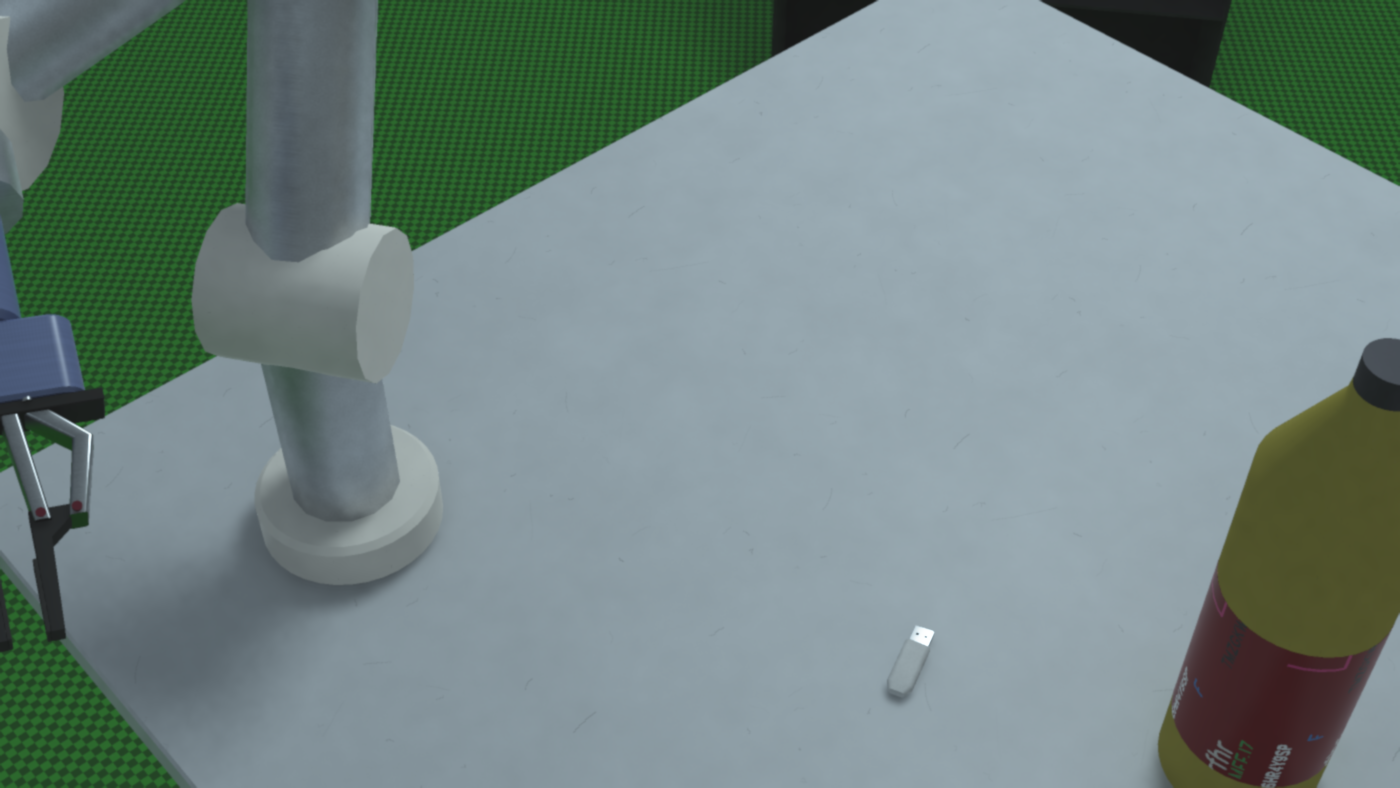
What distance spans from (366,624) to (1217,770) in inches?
19.47

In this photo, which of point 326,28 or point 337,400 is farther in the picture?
point 337,400

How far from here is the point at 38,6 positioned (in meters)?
0.812

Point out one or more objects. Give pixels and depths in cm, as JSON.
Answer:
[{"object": "USB stick", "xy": [910, 662], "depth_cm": 100.6}]

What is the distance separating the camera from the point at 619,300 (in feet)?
4.069

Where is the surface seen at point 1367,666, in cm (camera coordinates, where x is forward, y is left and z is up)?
(84.8, -33.0, -13.5)

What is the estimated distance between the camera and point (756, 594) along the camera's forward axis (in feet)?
3.448

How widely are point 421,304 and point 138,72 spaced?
6.798ft

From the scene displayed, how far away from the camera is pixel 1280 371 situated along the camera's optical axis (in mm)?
1192

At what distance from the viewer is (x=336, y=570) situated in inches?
40.93

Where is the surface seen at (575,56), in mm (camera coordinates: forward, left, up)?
(3119, 226, 613)

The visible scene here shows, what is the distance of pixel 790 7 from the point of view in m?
3.017

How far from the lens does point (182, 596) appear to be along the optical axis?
41.24 inches

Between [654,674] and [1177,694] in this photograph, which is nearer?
[1177,694]

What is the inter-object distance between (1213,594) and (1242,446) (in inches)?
11.69

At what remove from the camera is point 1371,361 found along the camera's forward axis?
29.52 inches

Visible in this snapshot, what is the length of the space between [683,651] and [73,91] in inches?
94.22
